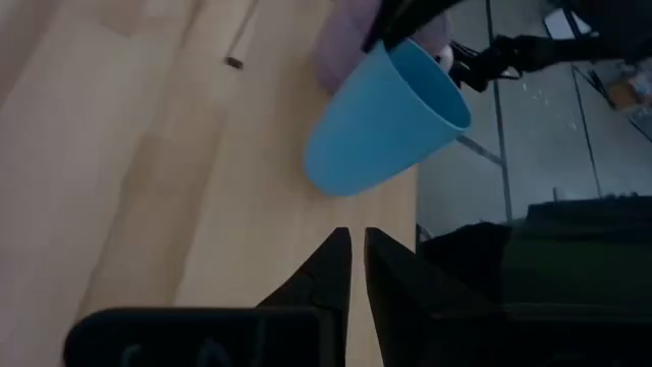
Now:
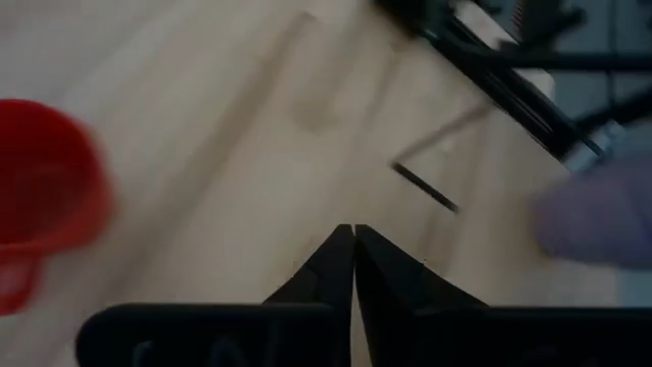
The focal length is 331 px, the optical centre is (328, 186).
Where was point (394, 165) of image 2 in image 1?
[230, 61]
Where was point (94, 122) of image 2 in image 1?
out of view
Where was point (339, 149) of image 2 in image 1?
[163, 49]
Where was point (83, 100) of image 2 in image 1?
out of view
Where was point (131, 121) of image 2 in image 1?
out of view
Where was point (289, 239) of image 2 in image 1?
[119, 138]
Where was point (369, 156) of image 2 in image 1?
[199, 54]
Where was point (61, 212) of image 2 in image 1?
out of view
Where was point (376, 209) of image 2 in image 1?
[215, 103]
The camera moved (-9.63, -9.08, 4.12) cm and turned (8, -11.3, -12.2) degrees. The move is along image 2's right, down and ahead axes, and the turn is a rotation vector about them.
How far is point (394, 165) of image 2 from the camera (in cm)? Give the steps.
Match in image 1: (230, 61)
Lens distortion: small
With the camera's turn undone = (230, 61) rotated by (-8, 11.3, 12.2) degrees = (322, 104)
Shift in x = 322 - 394 = -72 px
Pixels from centre = 322 - 328 = -6 px
Depth = (focal length × move right - pixels from centre × move ahead) / shift = (331 × (-9.63) - (-6) × 4.12) / (-72) = (-3187.53 - (-24.72)) / (-72) = -3162.81 / (-72) = 43.9 cm
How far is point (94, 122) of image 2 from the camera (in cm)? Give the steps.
Match in image 1: out of view, so can't triangulate
Depth ≈ 28.4 cm
